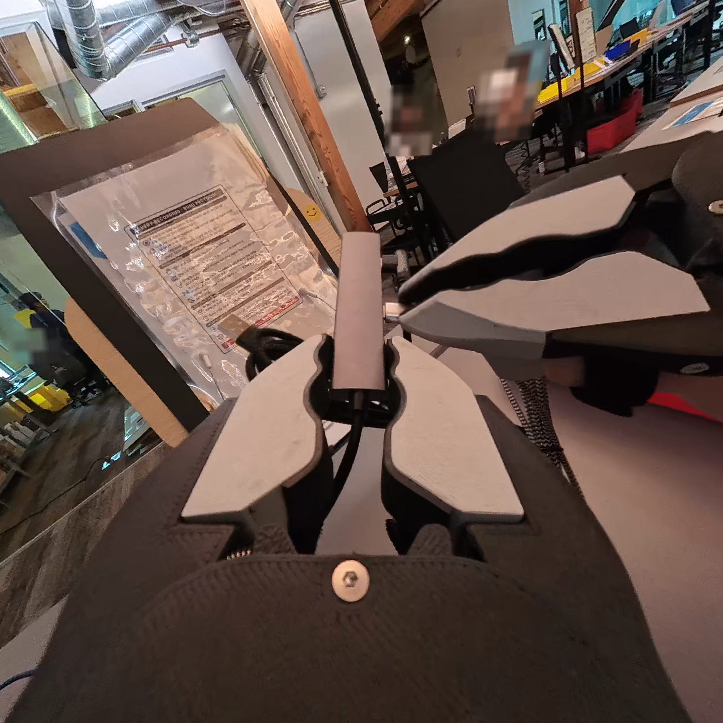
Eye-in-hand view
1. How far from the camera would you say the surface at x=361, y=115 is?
4.87 m
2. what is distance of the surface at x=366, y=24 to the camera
4.64 m
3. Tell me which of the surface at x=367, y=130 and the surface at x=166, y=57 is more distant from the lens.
The surface at x=367, y=130
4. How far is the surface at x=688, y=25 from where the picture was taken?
3.95 m
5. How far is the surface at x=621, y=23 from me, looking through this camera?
4.03 m
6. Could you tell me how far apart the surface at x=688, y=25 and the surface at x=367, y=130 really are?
4.14 m
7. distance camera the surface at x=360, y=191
4.99 m
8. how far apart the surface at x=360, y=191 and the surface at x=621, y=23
3.82 m
